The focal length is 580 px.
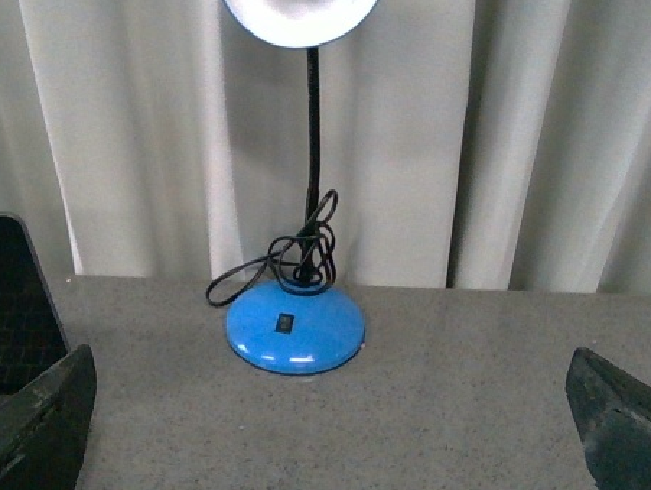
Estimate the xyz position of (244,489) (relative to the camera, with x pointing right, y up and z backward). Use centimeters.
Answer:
(-6.0, -18.0, -42.4)

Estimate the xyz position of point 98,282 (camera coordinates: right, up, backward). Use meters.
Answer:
(-0.258, -0.043, -0.635)

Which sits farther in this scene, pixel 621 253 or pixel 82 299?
pixel 621 253

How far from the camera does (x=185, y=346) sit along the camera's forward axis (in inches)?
21.83

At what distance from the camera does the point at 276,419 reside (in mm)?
482

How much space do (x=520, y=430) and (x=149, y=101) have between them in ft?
1.528

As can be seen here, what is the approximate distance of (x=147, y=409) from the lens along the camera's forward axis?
481 millimetres

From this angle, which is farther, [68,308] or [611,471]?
[68,308]

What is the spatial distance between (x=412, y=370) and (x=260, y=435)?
159 millimetres

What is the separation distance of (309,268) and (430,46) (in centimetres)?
24.1

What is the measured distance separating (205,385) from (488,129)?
1.193 feet

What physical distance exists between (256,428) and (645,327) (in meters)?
0.423

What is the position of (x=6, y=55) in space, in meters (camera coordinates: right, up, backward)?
(-0.326, 0.194, -0.554)

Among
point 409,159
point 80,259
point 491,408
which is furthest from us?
point 80,259

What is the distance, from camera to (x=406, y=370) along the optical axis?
0.546 metres

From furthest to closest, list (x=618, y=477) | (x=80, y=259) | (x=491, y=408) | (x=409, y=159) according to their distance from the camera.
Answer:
(x=80, y=259), (x=409, y=159), (x=491, y=408), (x=618, y=477)

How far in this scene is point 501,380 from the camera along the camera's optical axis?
0.542 metres

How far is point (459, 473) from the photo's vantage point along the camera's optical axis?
0.451 metres

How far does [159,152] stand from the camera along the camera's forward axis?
61.4 cm

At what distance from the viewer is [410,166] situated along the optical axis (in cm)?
58.5

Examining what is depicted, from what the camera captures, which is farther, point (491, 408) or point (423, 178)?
point (423, 178)

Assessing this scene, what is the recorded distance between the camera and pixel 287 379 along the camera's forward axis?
0.525m

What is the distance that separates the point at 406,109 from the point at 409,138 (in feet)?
0.098
